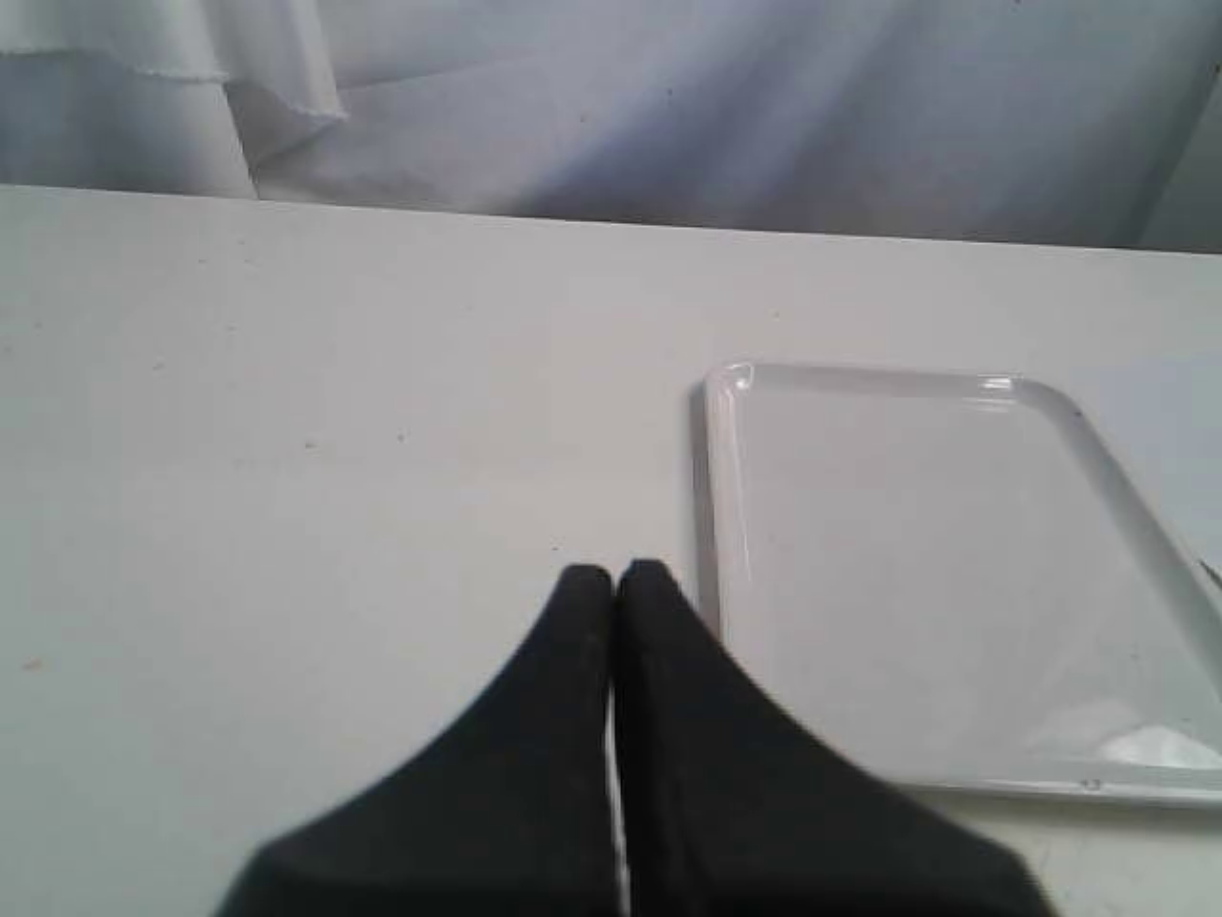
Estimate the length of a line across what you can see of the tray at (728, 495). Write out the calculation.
Actual span ≈ 19.6 cm
Edges: (714, 574), (1206, 591)
Span in the image = √((1206 − 714)² + (591 − 574)²) = 492 px
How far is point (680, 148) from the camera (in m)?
0.826
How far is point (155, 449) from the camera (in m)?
0.438
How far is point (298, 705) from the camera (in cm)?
32.2
